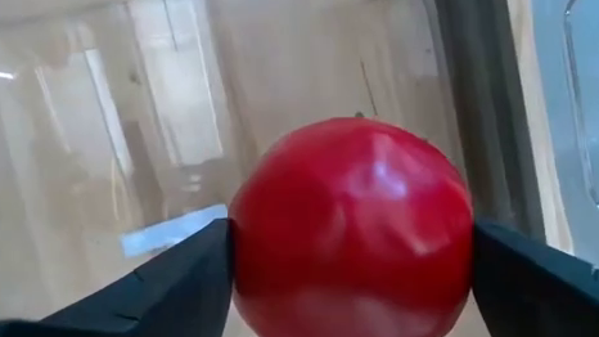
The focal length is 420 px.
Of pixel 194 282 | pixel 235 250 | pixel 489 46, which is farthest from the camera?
pixel 489 46

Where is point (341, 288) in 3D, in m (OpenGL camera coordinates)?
(0.009, -0.026, -0.092)

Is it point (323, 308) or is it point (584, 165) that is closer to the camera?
point (323, 308)

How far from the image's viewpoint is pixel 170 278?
0.071 m

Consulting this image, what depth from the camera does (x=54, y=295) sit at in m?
0.176

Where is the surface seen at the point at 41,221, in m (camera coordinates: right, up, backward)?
(-0.105, -0.022, -0.173)

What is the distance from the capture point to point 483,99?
172 millimetres

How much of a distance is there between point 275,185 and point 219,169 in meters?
0.084

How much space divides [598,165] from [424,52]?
9.5 centimetres

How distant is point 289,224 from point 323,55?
10.1 centimetres

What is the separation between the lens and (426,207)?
92mm

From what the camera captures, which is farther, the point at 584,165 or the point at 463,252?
the point at 584,165

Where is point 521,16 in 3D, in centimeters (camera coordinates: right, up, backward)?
(8.9, 6.1, -16.2)

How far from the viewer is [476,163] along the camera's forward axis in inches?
7.06

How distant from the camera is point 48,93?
170mm

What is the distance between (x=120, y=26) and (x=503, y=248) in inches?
6.30

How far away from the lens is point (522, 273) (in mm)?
79

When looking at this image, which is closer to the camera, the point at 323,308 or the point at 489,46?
the point at 323,308

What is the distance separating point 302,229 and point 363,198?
15 millimetres

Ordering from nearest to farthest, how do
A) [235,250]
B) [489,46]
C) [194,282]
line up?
1. [194,282]
2. [235,250]
3. [489,46]

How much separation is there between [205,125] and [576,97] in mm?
162

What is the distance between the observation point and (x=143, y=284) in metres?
0.069

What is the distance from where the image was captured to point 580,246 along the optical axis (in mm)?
183
